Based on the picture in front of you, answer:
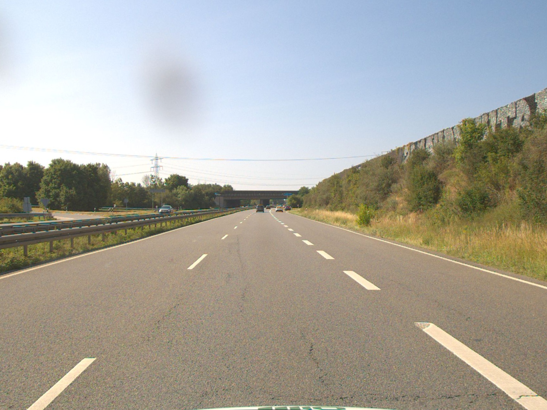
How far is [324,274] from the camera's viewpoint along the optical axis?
12581mm

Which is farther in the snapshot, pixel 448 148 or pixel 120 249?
pixel 448 148

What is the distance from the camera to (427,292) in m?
9.98

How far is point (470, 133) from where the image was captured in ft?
113

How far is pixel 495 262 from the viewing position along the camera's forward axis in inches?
583

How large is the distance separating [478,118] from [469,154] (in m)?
4.26

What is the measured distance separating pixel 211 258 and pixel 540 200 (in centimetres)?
1252

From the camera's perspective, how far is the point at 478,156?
3020 centimetres

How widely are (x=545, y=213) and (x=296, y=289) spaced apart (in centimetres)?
1362

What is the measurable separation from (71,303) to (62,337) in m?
2.41

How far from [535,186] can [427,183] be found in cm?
1496

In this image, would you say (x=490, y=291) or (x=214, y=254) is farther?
(x=214, y=254)

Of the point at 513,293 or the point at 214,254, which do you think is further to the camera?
the point at 214,254

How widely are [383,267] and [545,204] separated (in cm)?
949

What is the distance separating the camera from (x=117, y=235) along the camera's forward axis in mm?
26552

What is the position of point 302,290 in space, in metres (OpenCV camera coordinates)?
(0.53, 1.50, 10.20)

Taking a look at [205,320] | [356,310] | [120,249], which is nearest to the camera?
[205,320]

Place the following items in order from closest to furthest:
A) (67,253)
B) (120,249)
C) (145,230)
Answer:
(67,253)
(120,249)
(145,230)

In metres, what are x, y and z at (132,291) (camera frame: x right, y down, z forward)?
(-2.54, 1.49, 9.92)

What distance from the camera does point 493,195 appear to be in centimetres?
2666

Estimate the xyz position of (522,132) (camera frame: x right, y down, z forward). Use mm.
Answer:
(11859, -3313, 26245)

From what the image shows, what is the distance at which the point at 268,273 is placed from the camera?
502 inches

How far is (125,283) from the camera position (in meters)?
11.1
